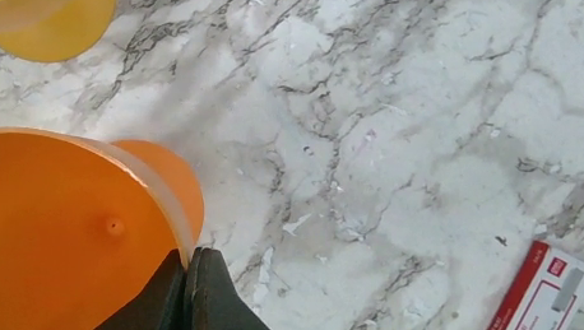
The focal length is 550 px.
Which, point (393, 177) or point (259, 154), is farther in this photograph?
point (393, 177)

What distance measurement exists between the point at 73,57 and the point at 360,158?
169 mm

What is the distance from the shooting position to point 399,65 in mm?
327

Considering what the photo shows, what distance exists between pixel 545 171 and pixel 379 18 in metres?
0.138

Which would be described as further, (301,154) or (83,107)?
(301,154)

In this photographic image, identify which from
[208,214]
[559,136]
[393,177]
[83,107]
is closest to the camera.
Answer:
[83,107]

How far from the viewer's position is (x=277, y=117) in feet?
1.024

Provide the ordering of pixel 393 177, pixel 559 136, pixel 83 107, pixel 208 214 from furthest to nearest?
pixel 559 136, pixel 393 177, pixel 208 214, pixel 83 107

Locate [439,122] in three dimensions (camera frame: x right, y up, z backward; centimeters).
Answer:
(8.4, 2.4, -33.6)

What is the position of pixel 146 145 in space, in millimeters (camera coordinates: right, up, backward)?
(-78, 10, -287)

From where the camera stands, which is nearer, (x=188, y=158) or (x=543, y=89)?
(x=188, y=158)

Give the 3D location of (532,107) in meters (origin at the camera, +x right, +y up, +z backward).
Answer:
(0.140, 0.033, -0.349)

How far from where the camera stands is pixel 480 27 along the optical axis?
1.105 feet

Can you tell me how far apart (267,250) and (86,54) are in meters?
0.147

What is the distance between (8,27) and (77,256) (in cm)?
7.7

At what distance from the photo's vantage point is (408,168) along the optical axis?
13.14 inches

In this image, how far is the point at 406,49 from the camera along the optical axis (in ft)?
1.074

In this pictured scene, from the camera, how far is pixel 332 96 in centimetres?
31.9

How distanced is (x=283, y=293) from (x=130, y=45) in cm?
16.4

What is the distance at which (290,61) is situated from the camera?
312mm

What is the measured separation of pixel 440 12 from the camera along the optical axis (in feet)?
1.084

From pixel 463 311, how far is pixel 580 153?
0.119 metres

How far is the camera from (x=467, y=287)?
0.349m
